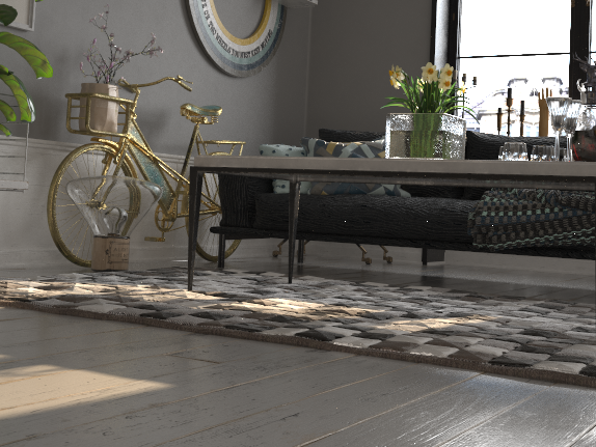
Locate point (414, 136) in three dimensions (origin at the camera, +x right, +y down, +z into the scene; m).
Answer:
(0.40, -0.30, 3.15)

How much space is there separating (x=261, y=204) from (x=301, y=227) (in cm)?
27

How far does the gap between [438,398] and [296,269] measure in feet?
10.8

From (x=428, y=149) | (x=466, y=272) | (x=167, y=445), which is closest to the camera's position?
(x=167, y=445)

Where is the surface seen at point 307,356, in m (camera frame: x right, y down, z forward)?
(0.02, 0.30, 2.14)

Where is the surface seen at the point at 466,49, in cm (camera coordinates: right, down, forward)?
(713, -736, 3825)

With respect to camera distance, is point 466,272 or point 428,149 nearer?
point 428,149

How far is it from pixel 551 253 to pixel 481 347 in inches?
70.6

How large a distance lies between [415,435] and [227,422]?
0.96ft

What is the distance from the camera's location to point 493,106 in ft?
124

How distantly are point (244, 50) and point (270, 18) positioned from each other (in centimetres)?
38

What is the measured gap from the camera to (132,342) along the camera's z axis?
2221 mm

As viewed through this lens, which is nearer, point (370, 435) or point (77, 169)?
point (370, 435)

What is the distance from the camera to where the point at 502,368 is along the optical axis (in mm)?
2026

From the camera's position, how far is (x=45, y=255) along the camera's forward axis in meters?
4.41

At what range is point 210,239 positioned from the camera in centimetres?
557

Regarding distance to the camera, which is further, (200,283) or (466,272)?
(466,272)

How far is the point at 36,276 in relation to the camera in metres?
3.64

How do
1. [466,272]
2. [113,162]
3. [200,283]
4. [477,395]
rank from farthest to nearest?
1. [466,272]
2. [113,162]
3. [200,283]
4. [477,395]

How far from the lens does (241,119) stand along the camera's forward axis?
5788mm

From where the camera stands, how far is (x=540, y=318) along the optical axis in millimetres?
3007

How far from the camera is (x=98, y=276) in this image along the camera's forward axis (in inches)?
150

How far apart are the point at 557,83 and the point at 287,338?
36.1 metres
